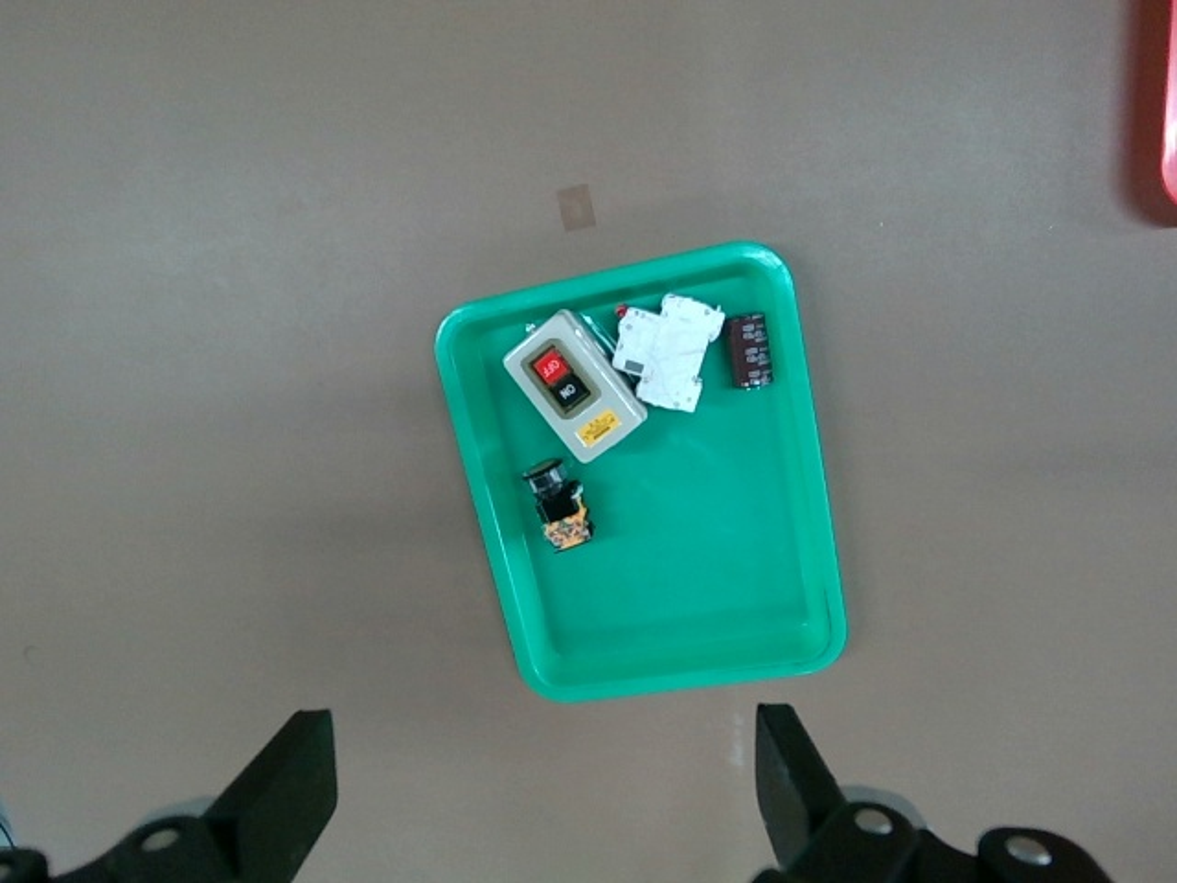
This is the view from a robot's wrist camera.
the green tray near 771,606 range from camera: 57 cm
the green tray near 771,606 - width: 26 cm
